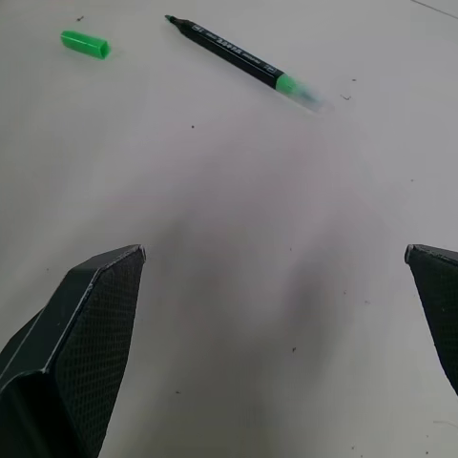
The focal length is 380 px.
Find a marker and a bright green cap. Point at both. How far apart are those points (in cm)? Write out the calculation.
Marker: at (225, 50), depth ≈ 26.2 cm
Bright green cap: at (84, 43), depth ≈ 25.6 cm
Offset across the image ≈ 9.7 cm
Depth offset = 26.2 − 25.6 = 0.6 cm
Straight-line distance = √(offset across the image² + depth offset²) = √(9.7² + 0.6²) = 9.7 cm
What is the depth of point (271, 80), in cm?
25.4
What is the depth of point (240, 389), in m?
0.17
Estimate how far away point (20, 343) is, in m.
0.06
